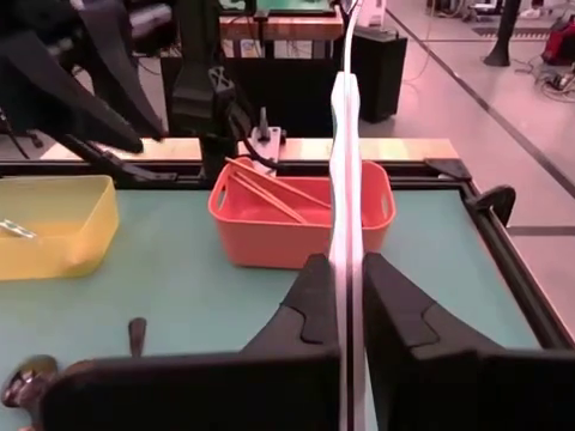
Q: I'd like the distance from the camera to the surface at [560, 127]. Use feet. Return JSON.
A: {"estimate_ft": 9}
